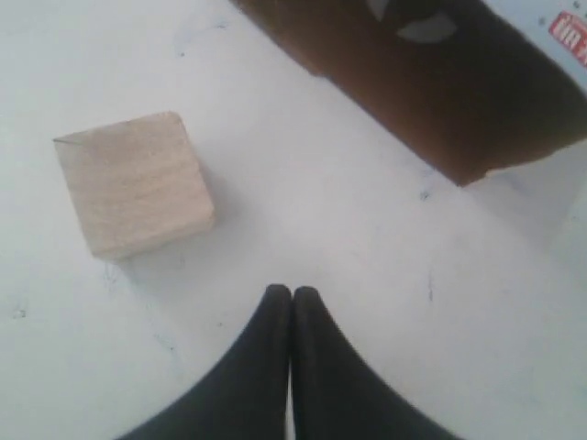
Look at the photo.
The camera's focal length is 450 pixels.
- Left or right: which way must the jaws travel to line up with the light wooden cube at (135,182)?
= left
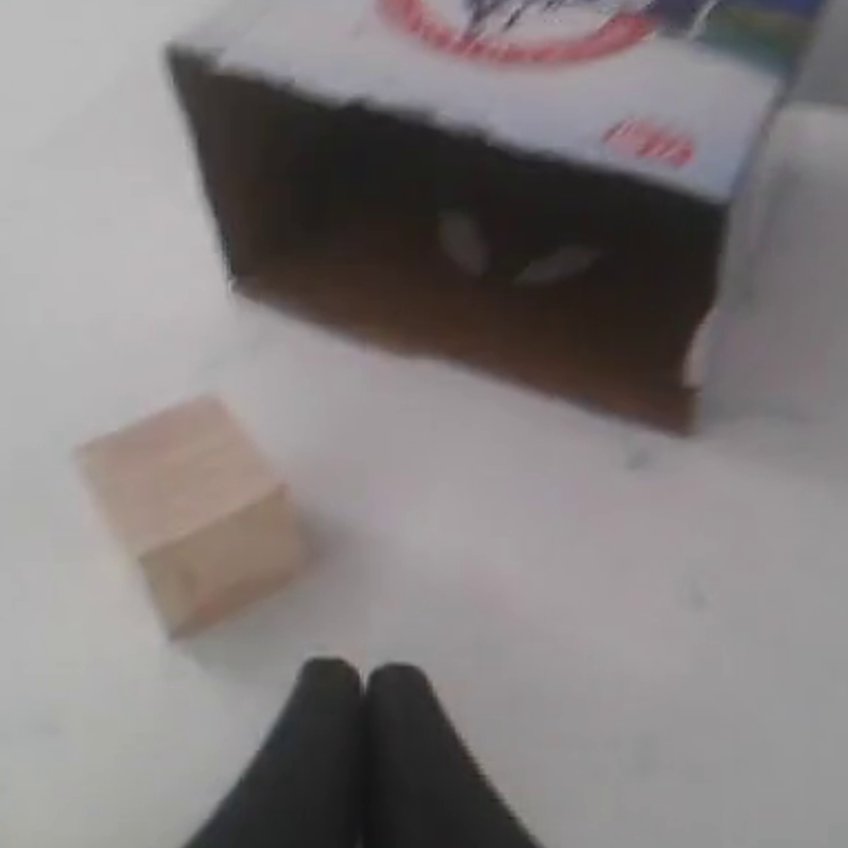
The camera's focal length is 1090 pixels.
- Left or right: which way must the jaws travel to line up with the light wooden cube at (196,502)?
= left
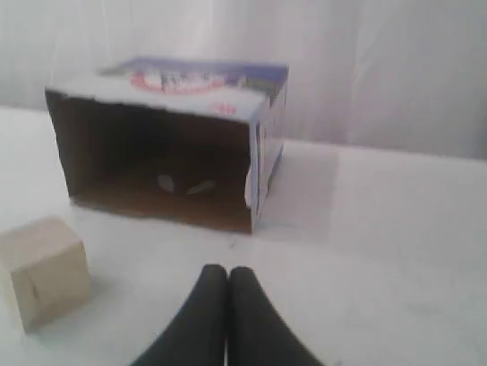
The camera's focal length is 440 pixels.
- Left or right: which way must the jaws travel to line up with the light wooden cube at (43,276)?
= left
